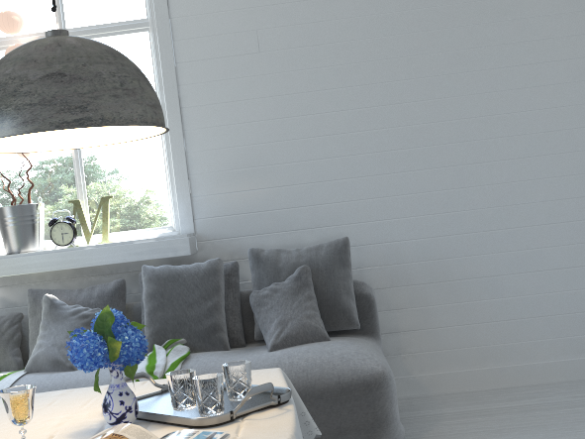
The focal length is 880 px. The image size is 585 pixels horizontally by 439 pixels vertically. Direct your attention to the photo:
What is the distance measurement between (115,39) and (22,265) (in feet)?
5.32

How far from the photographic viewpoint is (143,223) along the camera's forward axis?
231 inches

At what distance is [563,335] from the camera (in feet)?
18.8

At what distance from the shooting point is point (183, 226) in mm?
5791

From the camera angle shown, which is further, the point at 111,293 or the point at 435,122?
the point at 435,122

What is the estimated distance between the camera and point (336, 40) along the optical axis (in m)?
5.75

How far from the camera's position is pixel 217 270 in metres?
5.24

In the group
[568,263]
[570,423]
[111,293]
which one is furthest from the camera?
[568,263]

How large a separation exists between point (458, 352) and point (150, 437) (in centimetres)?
369

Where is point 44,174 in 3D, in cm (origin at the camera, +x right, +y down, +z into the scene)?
(-168, -30, 589)

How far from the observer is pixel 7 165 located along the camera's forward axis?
5.90m

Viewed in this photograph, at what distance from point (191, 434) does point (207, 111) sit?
370cm

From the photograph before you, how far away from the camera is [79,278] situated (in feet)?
19.1

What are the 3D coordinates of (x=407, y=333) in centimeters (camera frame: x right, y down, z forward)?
(75, 75, 577)

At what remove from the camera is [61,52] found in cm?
244

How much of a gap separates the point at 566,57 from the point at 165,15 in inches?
103

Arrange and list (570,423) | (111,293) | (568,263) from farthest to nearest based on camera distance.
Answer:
1. (568,263)
2. (111,293)
3. (570,423)

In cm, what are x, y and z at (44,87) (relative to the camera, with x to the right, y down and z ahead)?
(-67, -36, 236)

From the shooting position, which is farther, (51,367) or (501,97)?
(501,97)

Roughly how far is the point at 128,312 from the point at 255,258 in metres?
0.87

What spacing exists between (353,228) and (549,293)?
1337 mm

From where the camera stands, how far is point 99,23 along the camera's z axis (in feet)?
19.3
